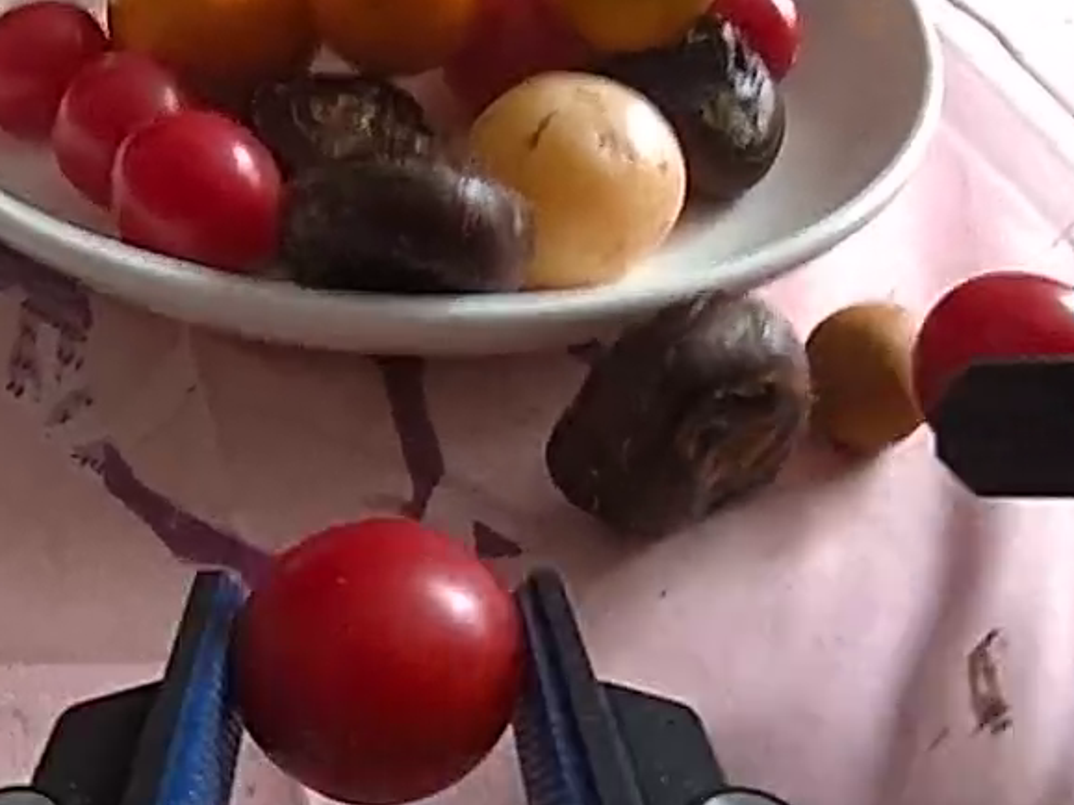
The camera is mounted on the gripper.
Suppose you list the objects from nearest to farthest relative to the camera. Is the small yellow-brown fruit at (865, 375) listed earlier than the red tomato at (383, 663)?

No.

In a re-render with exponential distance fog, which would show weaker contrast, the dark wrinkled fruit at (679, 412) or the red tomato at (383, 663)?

The dark wrinkled fruit.

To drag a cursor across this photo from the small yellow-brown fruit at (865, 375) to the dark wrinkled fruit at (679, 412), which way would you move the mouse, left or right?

Left.

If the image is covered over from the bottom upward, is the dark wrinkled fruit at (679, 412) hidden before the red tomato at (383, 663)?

No.

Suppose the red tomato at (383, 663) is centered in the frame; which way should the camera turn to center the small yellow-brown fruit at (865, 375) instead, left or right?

Right.

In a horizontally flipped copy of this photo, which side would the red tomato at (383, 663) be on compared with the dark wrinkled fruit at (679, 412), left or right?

Right.

